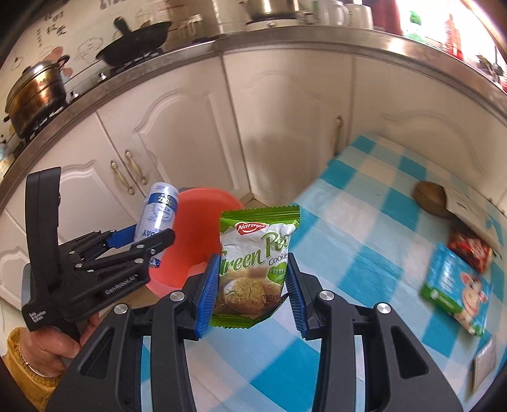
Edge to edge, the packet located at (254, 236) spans 3.7 cm.
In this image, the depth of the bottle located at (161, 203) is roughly 19.6 cm.
